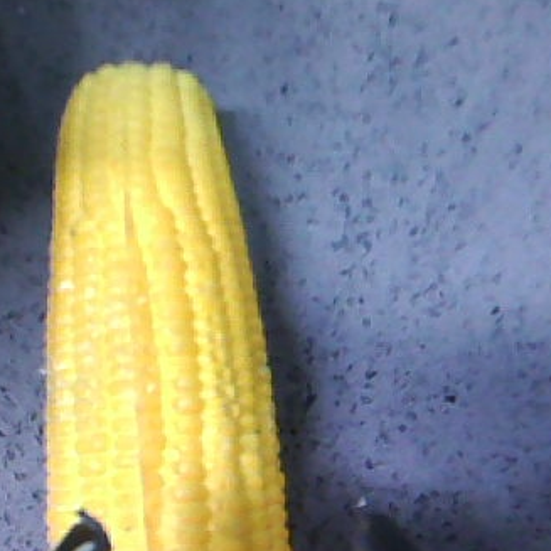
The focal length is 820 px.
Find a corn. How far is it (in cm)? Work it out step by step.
Pixel: (160, 406)
Opposite edges: (47, 428), (272, 404)
Span in pixels = √((272 - 47)² + (428 - 404)²) = 226 px
Physical span ≈ 4.8 cm
Distance = focal length × physical span / span in pixels = 820 × 4.8 / 226 = 17.4 cm
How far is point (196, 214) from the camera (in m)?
0.178
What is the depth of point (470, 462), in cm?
20.4
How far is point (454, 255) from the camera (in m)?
0.217
